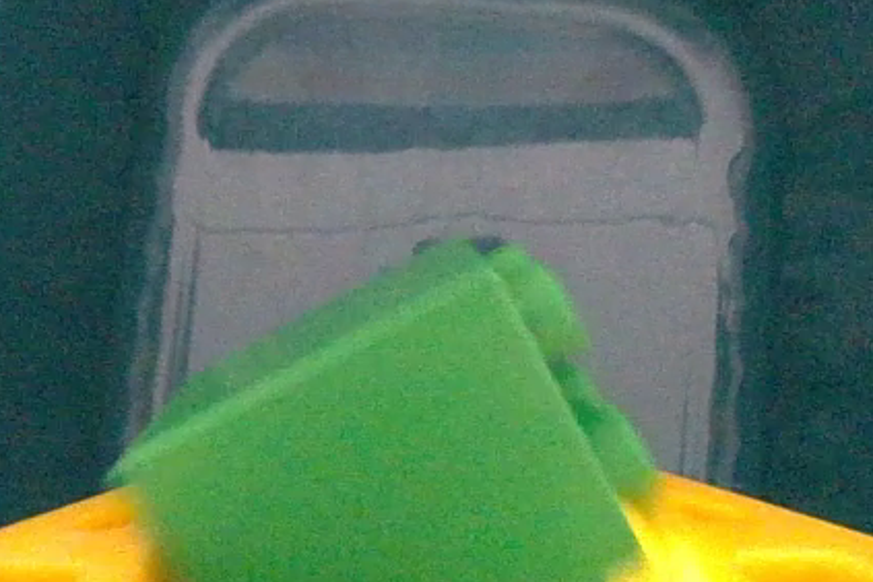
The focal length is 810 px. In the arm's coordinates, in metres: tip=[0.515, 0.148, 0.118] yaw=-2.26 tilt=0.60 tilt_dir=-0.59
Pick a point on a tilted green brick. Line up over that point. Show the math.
Tilted green brick: at (393, 516)
Where the gripper would land: (405, 514)
Error right in the picture ~ 0.001 m
Error up in the picture ~ 0.006 m
Picture right, in the arm's axes = (cos(yaw), sin(yaw)) = (cos(-2.26), sin(-2.26)) = (-0.636, -0.772)
Picture up, in the arm's axes = (-sin(yaw), cos(yaw)) = (0.772, -0.636)
Move = error right * picture right + error up * picture up = 0.001 * (-0.636, -0.772) + 0.006 * (0.772, -0.636) = (0.004, -0.005) m
New position = tip + move = (0.515, 0.148) + (0.004, -0.005) = (0.519, 0.143) m
Length of the move = sqrt(0.004**2 + (-0.005)**2) = 0.006 m
Lined up to begin with (within 0.02 m)? 0.006 < 0.02, so yes
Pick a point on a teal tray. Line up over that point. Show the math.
Teal tray: at (867, 124)
Where the gripper would land: (405, 514)
Error right in the picture ~ 0.084 m
Error up in the picture ~ 0.057 m
Picture right, in the arm's axes = (cos(yaw), sin(yaw)) = (cos(-2.26), sin(-2.26)) = (-0.636, -0.772)
Picture up, in the arm's axes = (-sin(yaw), cos(yaw)) = (0.772, -0.636)
Move = error right * picture right + error up * picture up = 0.084 * (-0.636, -0.772) + 0.057 * (0.772, -0.636) = (-0.009, -0.101) m
New position = tip + move = (0.515, 0.148) + (-0.009, -0.101) = (0.506, 0.047) m
Length of the move = sqrt((-0.009)**2 + (-0.101)**2) = 0.101 m
Lined up to begin with (within 0.02 m)? 0.101 >= 0.02, so no
